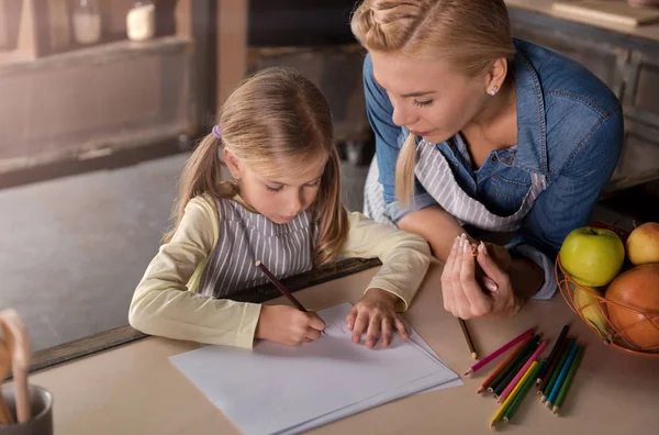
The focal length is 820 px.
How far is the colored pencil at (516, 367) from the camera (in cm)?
113.9
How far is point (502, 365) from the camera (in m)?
1.130
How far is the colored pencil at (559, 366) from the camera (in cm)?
113.8
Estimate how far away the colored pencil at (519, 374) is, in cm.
111.6
